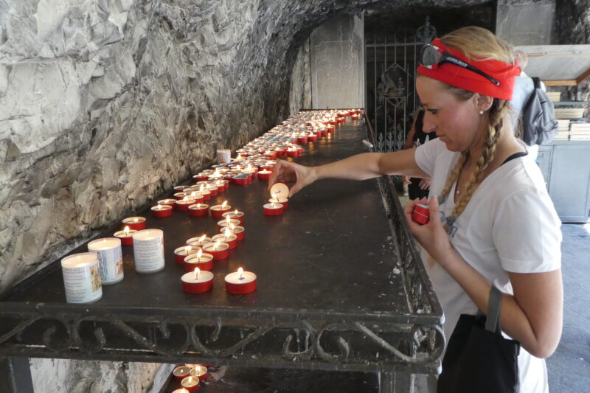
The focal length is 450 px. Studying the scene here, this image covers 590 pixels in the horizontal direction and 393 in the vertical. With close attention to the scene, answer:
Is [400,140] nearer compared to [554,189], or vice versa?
[554,189]

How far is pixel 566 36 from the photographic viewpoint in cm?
740

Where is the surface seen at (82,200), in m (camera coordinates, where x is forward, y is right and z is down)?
(1.76, -0.83, 0.02)

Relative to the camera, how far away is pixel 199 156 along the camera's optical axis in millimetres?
3133

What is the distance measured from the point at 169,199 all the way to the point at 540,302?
1.66 meters

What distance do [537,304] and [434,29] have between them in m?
9.07

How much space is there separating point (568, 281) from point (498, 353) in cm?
397

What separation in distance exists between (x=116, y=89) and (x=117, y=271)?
0.73 m

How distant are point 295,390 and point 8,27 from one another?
209 cm

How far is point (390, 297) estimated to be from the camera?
48.4 inches

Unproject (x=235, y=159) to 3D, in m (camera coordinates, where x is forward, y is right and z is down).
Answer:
(3.39, -0.44, -0.28)

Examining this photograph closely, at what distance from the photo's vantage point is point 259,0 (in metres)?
4.21

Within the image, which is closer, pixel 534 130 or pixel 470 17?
pixel 534 130

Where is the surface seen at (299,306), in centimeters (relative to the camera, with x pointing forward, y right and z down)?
(119, 1, 29)

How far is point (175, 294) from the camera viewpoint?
1272mm

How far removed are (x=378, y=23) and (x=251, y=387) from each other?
29.2ft

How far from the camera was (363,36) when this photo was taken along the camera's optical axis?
351 inches

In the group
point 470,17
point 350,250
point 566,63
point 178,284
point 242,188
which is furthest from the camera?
point 470,17

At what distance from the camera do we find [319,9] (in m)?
7.34

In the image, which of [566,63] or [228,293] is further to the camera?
[566,63]

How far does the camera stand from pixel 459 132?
1.40 metres

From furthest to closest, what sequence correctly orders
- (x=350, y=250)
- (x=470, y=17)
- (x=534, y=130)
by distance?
(x=470, y=17)
(x=534, y=130)
(x=350, y=250)

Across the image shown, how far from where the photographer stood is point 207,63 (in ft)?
10.3
